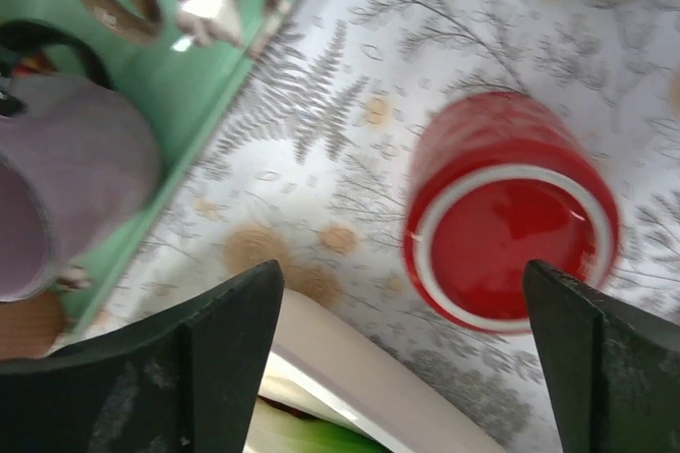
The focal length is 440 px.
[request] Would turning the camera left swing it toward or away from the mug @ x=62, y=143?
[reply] toward
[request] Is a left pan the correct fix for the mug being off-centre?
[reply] yes
